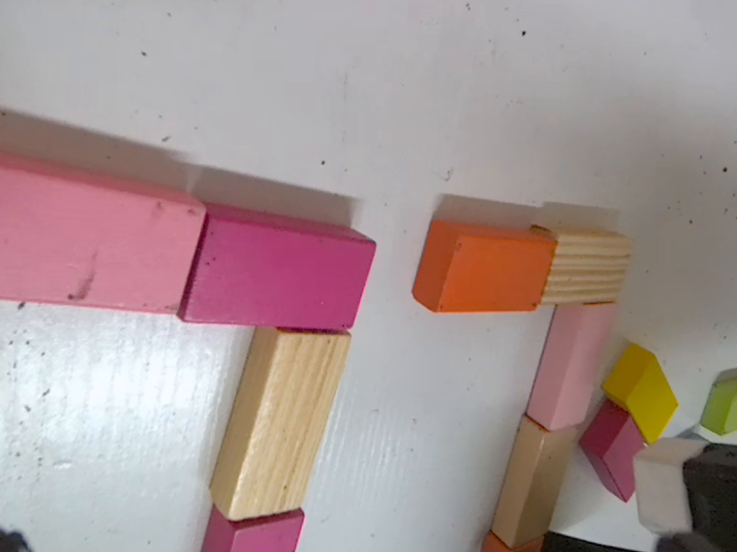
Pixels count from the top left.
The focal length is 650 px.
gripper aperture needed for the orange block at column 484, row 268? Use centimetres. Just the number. 3.1
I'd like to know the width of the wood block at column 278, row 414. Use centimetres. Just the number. 3.1
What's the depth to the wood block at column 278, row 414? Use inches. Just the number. 8.0
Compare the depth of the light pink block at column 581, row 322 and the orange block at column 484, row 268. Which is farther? light pink block
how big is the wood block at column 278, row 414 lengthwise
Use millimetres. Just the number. 60
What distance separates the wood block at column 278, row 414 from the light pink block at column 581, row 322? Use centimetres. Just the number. 15.9
